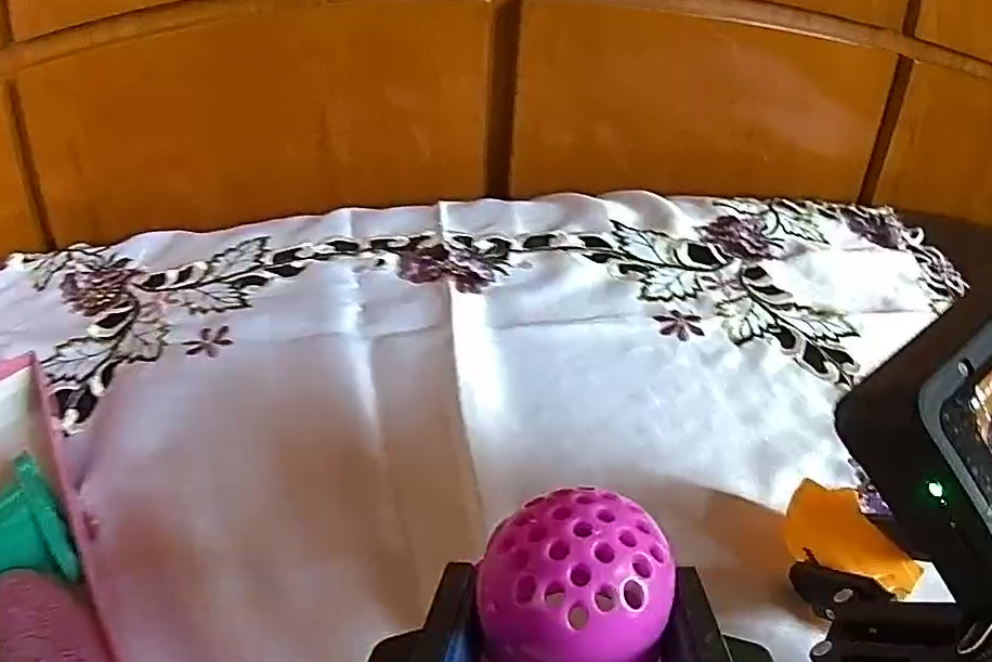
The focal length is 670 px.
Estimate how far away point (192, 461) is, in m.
0.252
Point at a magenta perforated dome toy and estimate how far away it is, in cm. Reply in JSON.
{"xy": [575, 578], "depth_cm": 9.7}
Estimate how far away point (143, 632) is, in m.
0.189
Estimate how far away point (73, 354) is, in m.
0.296
